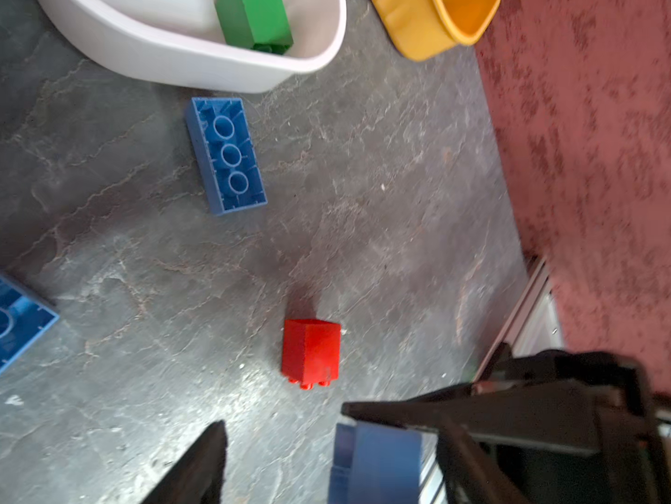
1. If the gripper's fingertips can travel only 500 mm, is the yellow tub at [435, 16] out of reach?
Nope
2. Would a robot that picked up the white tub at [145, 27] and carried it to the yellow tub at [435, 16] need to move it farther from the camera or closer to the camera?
farther
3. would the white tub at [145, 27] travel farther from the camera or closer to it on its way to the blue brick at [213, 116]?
farther
